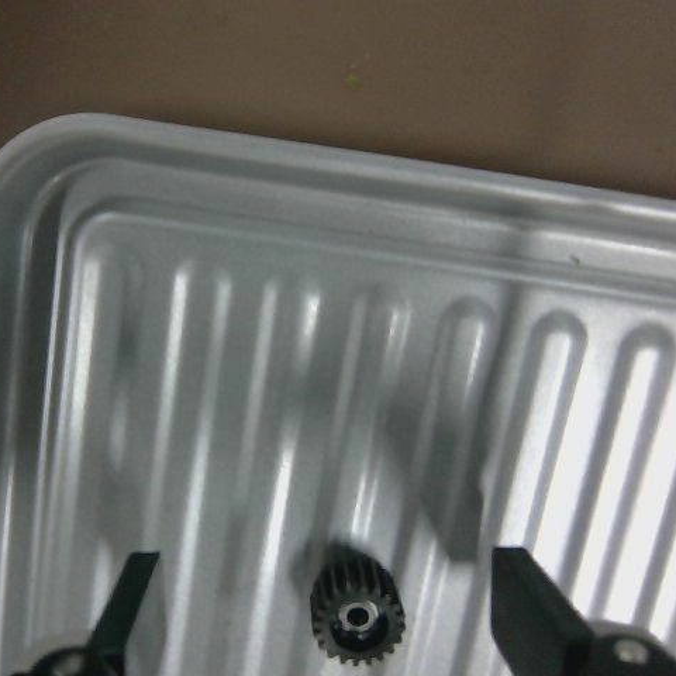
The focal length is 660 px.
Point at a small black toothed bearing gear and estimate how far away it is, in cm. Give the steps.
Position in the image: (355, 604)
Edges: (313, 625), (397, 597)
Size in pixels = sqrt((397 - 313)^2 + (625 - 597)^2) = 89 px
Real size: about 2.0 cm
Depth = focal length * real size / size in pixels = 660 * 2.0 / 89 = 14.8 cm
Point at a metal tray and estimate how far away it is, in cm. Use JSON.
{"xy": [242, 352], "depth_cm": 15.0}
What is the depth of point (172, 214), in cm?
14.5
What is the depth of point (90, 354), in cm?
15.1
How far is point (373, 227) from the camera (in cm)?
14.4
